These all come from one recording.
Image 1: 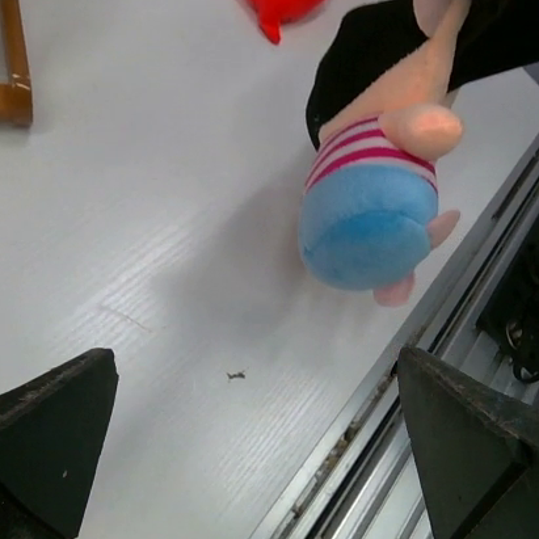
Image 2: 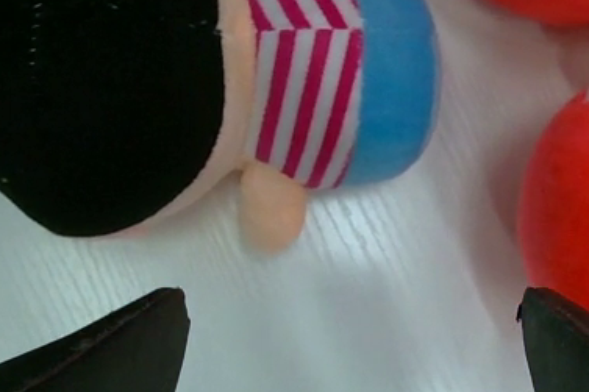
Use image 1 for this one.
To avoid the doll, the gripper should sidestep left.
